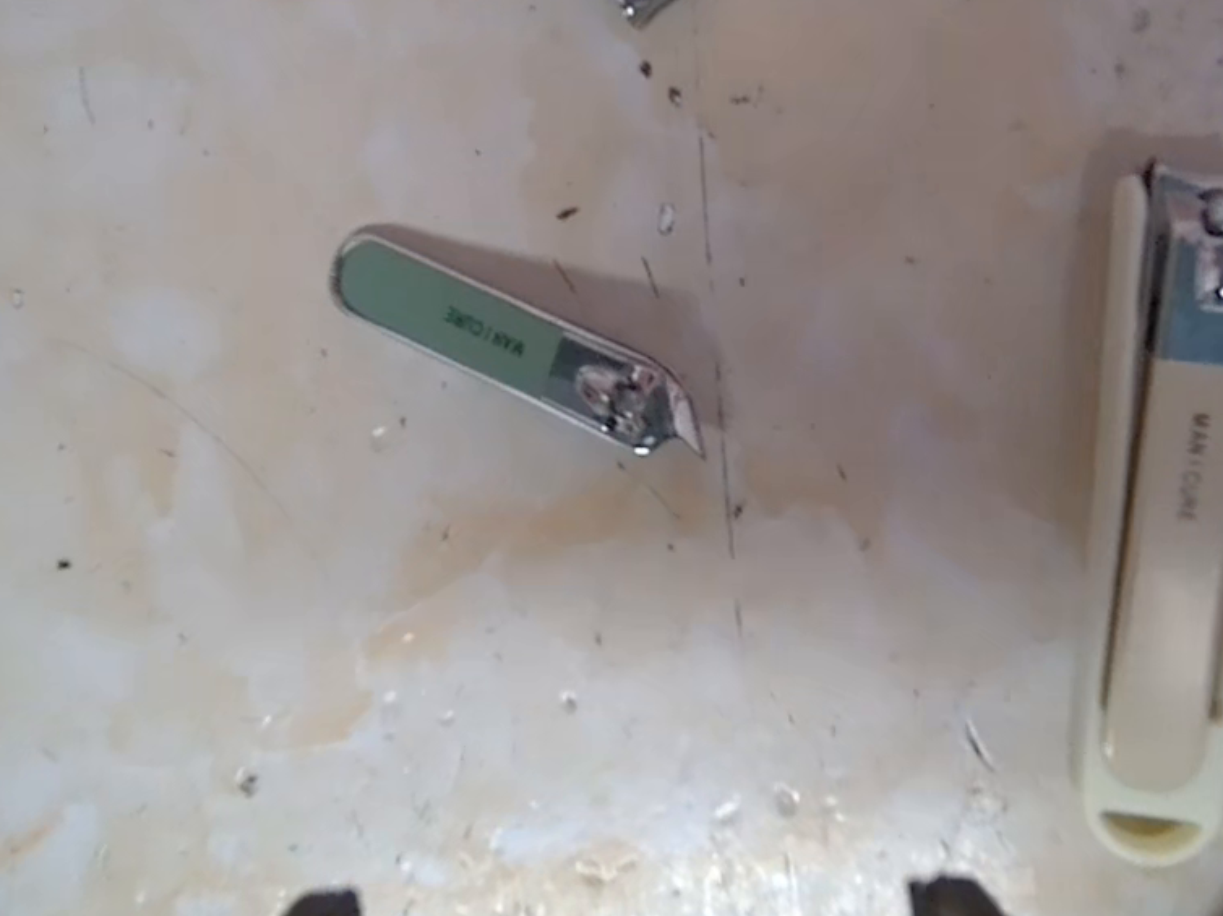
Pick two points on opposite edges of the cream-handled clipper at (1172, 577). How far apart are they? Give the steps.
Real span: about 9.0 cm
Opposite edges: (1150, 863), (1205, 170)
Span in pixels = sqrt((1205 - 1150)^2 + (863 - 170)^2) = 695 px
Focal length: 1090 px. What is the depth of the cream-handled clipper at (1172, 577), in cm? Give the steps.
Depth = focal length * real span / span in pixels = 1090 * 9.0 / 695 = 14.1 cm
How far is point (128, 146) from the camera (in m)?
0.178
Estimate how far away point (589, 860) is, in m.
0.169
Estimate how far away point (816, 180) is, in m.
0.162
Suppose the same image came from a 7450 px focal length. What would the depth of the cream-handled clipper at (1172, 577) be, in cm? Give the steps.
Depth = focal length * real span / span in pixels = 7450 * 9.0 / 695 = 96.5 cm
